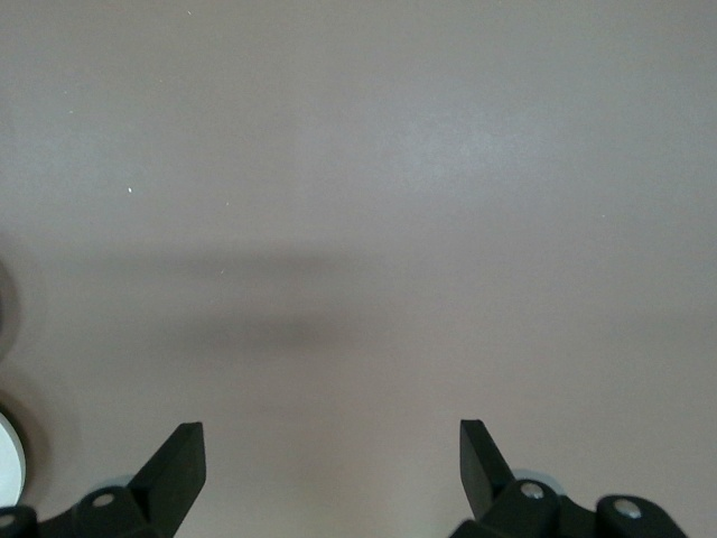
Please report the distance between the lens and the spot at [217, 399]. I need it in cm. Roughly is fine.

56 cm

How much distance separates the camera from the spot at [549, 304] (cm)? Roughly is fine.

53 cm

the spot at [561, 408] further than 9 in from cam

yes

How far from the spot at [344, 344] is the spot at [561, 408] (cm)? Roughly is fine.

29 cm

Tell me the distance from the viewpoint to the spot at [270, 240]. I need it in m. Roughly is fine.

0.52 m

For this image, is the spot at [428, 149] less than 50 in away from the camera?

yes

